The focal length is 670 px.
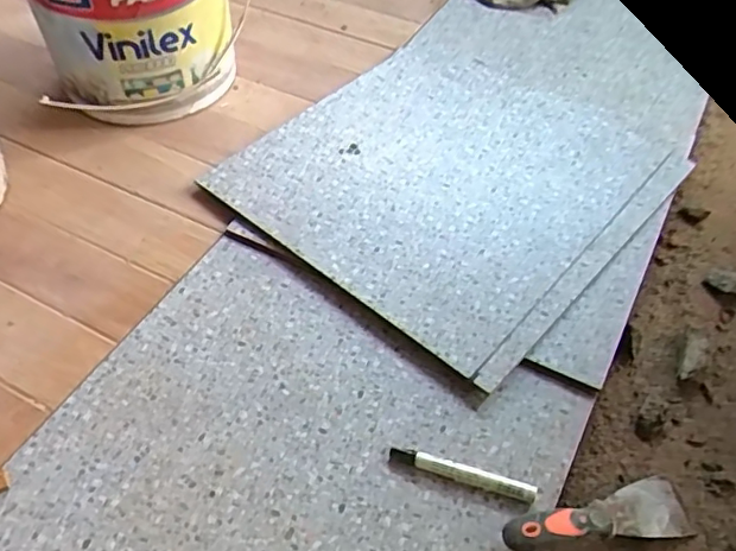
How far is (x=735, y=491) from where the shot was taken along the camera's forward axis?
693 millimetres

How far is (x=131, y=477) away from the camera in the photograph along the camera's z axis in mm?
655

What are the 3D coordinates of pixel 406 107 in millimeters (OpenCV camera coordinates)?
(61, -264, 1053)

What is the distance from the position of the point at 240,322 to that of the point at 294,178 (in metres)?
0.24

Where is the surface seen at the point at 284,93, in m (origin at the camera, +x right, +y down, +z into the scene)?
(-0.135, -0.294, 1.080)

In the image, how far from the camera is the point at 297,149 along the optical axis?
957mm

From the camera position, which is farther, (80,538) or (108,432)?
(108,432)

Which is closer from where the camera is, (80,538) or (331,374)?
(80,538)

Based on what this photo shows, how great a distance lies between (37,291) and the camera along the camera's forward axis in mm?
805

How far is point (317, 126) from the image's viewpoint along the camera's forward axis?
102.1cm

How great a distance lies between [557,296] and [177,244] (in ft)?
1.56

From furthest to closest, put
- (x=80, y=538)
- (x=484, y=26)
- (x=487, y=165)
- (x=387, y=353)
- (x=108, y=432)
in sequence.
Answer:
(x=484, y=26)
(x=487, y=165)
(x=387, y=353)
(x=108, y=432)
(x=80, y=538)

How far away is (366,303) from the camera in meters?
0.78

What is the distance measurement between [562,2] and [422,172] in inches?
28.82

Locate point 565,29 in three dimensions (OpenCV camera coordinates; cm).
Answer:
(38.3, -47.8, 129.8)

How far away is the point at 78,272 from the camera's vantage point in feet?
2.71

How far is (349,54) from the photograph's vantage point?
124.2cm

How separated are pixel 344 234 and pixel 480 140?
29.0 centimetres

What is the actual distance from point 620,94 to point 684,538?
29.99 inches

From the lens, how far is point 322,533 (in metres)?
0.62

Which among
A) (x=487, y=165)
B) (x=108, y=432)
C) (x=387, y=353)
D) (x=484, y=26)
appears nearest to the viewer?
(x=108, y=432)

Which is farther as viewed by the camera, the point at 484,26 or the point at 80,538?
the point at 484,26

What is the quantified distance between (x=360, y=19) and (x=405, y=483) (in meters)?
0.88
